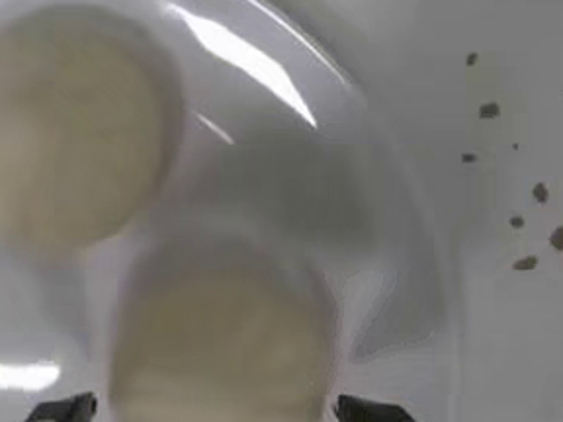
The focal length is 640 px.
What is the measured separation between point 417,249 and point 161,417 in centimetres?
12.2

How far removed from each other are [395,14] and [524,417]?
17.5 cm

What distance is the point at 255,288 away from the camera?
9.86 inches

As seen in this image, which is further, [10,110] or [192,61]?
[192,61]

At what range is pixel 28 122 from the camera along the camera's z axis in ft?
0.724

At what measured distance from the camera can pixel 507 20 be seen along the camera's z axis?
280mm

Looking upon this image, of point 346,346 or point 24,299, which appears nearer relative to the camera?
point 24,299

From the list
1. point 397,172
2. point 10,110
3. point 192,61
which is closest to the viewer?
point 10,110

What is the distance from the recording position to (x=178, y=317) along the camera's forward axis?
24.1 centimetres

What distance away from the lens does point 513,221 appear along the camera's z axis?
0.280 metres

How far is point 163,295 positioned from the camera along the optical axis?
24.4 centimetres

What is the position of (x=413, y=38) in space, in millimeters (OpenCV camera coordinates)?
(51, -69, 272)

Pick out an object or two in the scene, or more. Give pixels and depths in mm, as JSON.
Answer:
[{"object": "plate", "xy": [337, 129], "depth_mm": 254}]

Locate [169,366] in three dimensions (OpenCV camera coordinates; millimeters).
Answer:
(-43, 59, 238)

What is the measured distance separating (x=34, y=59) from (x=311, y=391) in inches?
6.45

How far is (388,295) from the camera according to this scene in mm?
263

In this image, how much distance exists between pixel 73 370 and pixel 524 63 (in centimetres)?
22.0

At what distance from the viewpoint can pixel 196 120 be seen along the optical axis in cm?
24.6
